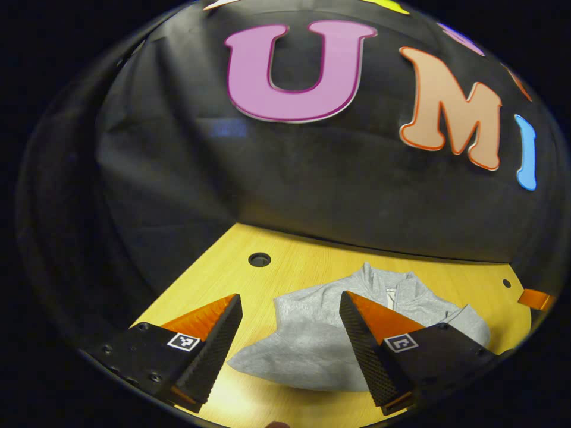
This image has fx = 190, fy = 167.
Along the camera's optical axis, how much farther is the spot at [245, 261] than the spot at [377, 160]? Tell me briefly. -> The spot at [245, 261] sits 9.0 centimeters further back.
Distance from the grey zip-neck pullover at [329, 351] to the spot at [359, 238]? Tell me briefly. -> Roughly 30.5 centimeters.
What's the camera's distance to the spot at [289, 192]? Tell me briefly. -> I'd say 40.2 centimeters.
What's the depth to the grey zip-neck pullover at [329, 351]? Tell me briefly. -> Somewhere near 21.2 centimeters.
